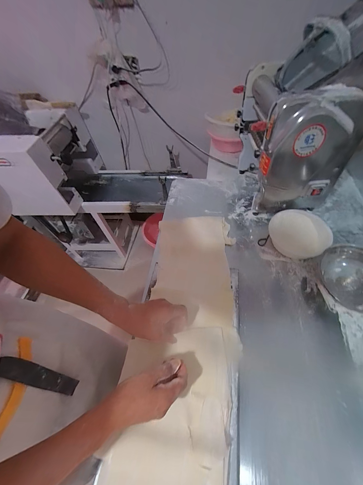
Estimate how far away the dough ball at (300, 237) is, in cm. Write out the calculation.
Endpoints: (268, 234), (333, 234)
Real span ≈ 21.8 cm
Apparent span = 333 − 268 = 65 px
Focal length ≈ 200 px
Depth = focal length × real span ÷ apparent span = 200 × 21.8 ÷ 65 = 67.1 cm
